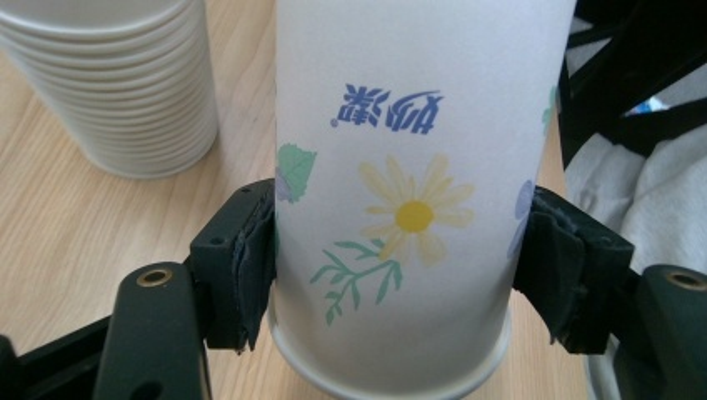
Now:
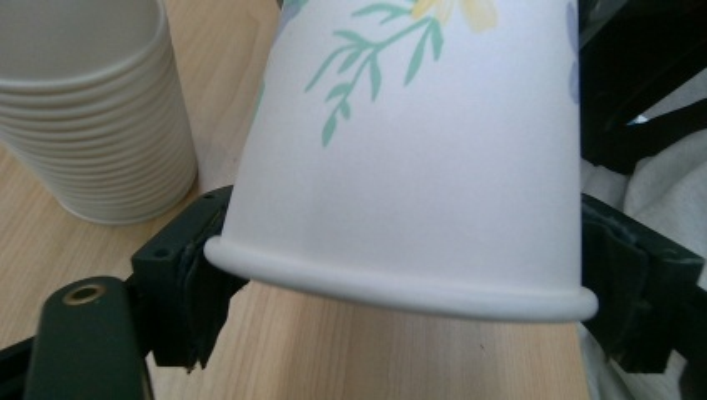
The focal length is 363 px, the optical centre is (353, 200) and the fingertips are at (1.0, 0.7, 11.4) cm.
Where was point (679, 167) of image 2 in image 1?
[697, 151]
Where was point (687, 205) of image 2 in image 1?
[700, 187]
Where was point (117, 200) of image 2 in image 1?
[143, 154]
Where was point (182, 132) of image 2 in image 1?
[208, 89]
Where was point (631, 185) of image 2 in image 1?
[647, 165]
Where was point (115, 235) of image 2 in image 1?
[140, 189]
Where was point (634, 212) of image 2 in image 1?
[646, 190]
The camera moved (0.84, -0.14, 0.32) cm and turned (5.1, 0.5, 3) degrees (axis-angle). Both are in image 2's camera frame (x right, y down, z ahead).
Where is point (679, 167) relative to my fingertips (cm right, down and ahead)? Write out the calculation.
In image 1: (697, 151)
Lens distortion: small
Corrected for the turn = (697, 151) rotated by (-5.1, -0.5, -3) degrees = (685, 166)
Shift in x = 685 - 679 = 6 px, too small to triangulate
Depth by eye: about 25.7 cm
Right of the camera: about 23.3 cm
Down from the camera: about -2.4 cm
From the fingertips = (right, down, depth) - fingertips = (23.3, -2.4, 25.7) - (1.0, 0.7, 11.4) = (22.3, -3.1, 14.3) cm
Would closing now pinch that exact spot? no
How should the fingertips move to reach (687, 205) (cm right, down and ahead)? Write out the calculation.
In image 1: (700, 187)
Lens distortion: small
Corrected for the turn = (700, 187) rotated by (-5.1, -0.5, -3) degrees = (693, 201)
Shift in x = 693 - 687 = 6 px, too small to triangulate
Depth by eye: about 22.5 cm
Right of the camera: about 20.9 cm
Down from the camera: about 0.3 cm
From the fingertips = (right, down, depth) - fingertips = (20.9, 0.3, 22.5) - (1.0, 0.7, 11.4) = (19.9, -0.4, 11.1) cm
Would closing now pinch that exact spot? no
